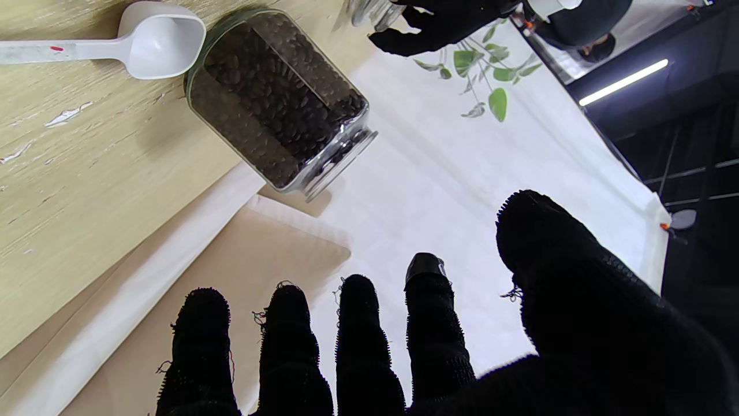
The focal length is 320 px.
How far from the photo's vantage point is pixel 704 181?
269.3 cm

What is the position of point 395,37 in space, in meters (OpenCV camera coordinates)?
(0.042, -0.227, 0.422)

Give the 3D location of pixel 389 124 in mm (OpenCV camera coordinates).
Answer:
(63, -202, 770)

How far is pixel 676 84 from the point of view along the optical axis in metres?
3.143

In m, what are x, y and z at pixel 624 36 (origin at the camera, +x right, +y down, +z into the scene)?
(2.102, -1.375, 2.504)

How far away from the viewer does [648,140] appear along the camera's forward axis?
11.516ft

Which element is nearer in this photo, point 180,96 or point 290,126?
point 290,126

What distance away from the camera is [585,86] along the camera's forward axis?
3627 mm

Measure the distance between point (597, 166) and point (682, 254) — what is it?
221.1 cm

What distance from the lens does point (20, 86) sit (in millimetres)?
149

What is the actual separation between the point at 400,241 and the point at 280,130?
0.466 metres

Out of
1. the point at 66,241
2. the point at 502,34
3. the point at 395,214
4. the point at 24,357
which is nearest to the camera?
the point at 66,241

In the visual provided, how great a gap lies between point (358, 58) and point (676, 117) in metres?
4.281

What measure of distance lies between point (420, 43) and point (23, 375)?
0.683 m

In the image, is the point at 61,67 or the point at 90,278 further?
the point at 90,278

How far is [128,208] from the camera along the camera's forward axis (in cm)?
35.9

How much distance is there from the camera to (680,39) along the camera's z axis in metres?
2.933

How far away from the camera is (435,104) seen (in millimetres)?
864

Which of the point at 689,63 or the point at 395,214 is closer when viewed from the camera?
the point at 395,214

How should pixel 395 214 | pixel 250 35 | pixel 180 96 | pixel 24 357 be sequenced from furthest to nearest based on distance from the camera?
pixel 395 214, pixel 24 357, pixel 180 96, pixel 250 35

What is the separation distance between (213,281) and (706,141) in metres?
4.255

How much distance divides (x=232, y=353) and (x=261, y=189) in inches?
11.30

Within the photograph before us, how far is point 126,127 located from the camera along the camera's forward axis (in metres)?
0.242
